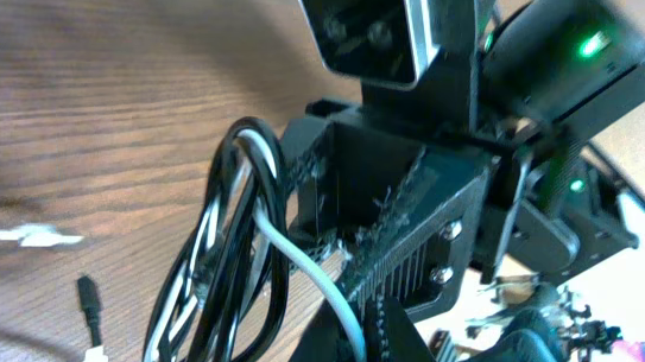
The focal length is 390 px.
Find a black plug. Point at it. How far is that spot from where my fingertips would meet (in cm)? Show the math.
Where the fingertips would meet: at (358, 317), depth ≈ 9.5 cm
Black plug: at (87, 286), depth ≈ 25.2 cm
Ahead = object depth - fingertip depth = 25.2 - 9.5 = 15.7 cm
Right of the fingertips ≈ -18.1 cm
Down from the fingertips ≈ 3.6 cm
Distance = sqrt(ahead^2 + right^2 + down^2) = sqrt(15.7^2 + (-18.1)^2 + 3.6^2) = 24.2 cm
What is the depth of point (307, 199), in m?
0.162
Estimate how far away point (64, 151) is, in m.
0.253
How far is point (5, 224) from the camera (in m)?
0.222
